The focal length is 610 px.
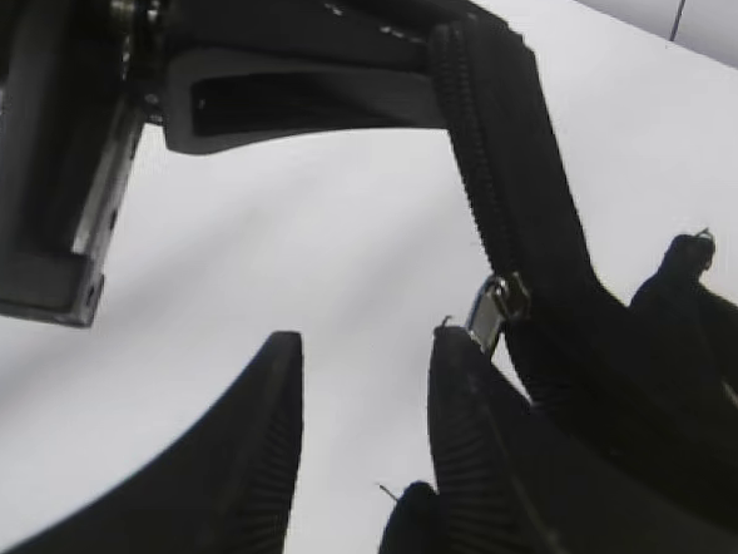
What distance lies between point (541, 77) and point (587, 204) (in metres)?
0.113

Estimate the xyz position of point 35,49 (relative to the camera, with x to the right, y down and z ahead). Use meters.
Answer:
(-0.065, -0.044, 0.120)

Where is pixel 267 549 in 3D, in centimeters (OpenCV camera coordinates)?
(-1.4, 3.8, 8.7)

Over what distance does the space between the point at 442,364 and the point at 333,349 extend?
0.257 m

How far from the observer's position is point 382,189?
0.408m

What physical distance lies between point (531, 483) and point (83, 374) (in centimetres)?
36.6

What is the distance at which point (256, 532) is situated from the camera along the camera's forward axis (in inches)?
3.05

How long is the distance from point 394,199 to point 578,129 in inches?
5.15

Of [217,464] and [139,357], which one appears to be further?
[139,357]

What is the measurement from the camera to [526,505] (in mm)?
67

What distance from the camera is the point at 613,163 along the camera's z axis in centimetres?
38.7

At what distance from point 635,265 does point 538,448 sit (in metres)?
0.302

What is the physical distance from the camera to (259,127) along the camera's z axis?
5.91 inches

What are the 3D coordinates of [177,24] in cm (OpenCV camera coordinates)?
(-3.9, -5.1, 12.3)

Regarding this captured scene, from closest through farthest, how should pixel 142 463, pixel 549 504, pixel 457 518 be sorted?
pixel 549 504
pixel 457 518
pixel 142 463

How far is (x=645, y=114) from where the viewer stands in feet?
1.315

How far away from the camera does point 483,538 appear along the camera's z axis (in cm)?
8.1

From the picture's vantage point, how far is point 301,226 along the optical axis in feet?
1.328

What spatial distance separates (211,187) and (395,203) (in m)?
0.135

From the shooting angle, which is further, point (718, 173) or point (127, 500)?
point (718, 173)

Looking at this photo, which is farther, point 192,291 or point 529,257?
point 192,291

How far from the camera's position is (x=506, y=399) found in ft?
0.301

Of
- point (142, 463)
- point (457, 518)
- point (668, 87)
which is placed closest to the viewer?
point (457, 518)
